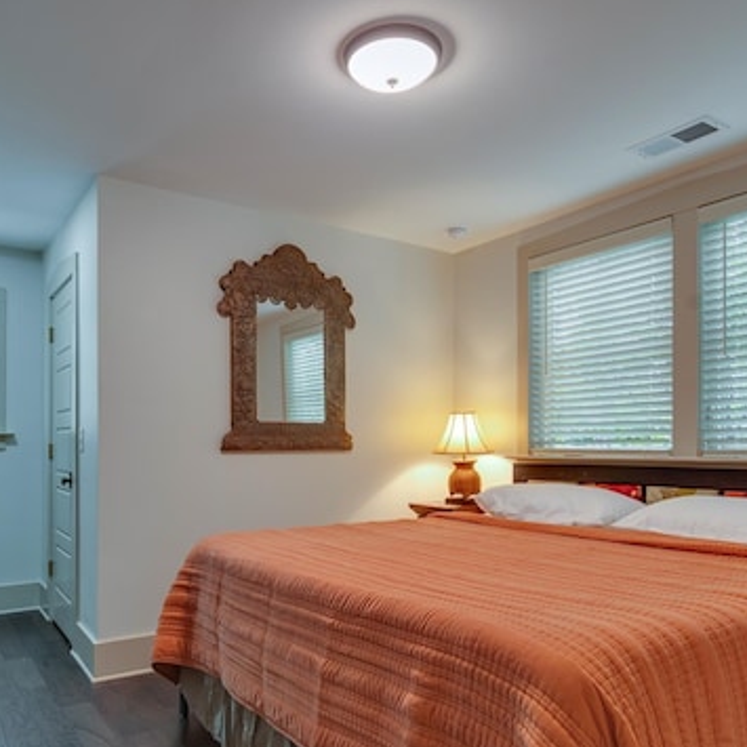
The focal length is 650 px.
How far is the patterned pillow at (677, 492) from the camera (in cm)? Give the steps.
Edges: (645, 494), (720, 494)
Actual span ≈ 36.4 cm
Apparent span = 720 - 645 = 75 px
Depth = focal length × actual span / apparent span = 650 × 36.4 / 75 = 315.5 cm
